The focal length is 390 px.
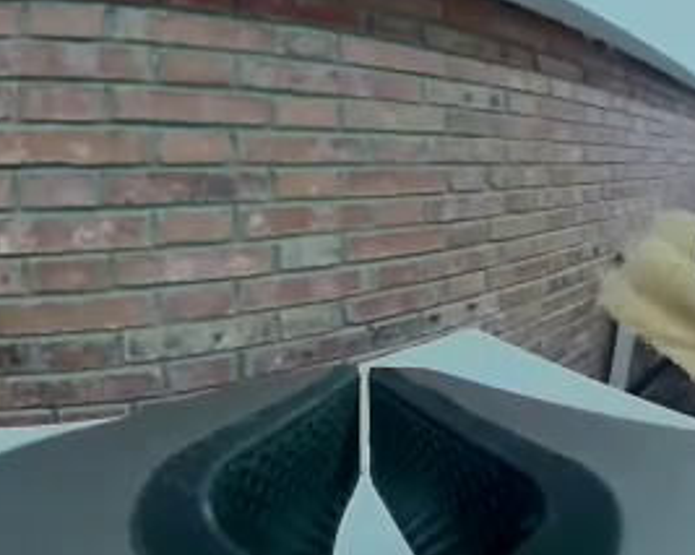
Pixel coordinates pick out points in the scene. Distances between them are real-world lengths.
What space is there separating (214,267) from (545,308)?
870 millimetres

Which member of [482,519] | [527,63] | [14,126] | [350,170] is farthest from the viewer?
[527,63]

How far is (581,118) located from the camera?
3.118 ft

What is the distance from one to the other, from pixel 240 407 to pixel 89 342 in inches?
22.02

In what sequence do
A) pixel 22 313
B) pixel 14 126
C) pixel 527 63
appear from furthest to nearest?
pixel 527 63
pixel 22 313
pixel 14 126

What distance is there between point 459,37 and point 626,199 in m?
0.92

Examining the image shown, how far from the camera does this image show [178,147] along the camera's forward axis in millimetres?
511

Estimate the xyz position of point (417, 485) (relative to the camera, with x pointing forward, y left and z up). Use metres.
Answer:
(0.098, -0.017, -0.053)

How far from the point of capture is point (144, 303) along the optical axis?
55.0cm

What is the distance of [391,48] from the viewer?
62.2cm

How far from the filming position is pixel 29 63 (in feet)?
1.26

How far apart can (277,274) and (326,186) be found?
166 millimetres

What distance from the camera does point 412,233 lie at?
745 mm

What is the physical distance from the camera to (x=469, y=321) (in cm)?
88.6

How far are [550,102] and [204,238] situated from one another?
881 millimetres

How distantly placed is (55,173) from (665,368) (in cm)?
246.5

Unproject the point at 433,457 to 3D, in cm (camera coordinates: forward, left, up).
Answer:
(9.1, -1.9, -4.2)

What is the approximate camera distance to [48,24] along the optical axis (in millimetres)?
378

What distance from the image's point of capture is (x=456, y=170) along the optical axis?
76.1 centimetres

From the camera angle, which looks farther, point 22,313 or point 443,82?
point 443,82

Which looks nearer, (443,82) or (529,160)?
(443,82)

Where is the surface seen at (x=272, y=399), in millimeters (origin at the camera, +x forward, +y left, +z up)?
(96, 18, -30)

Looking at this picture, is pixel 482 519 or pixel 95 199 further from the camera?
pixel 95 199
